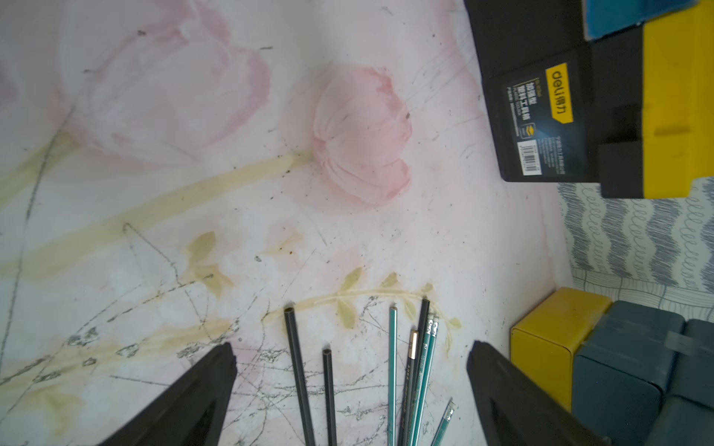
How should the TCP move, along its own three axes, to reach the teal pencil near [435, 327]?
Go 9.1 cm to the right, 13.7 cm down and 13.1 cm forward.
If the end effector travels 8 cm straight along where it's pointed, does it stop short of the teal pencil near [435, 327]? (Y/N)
Y
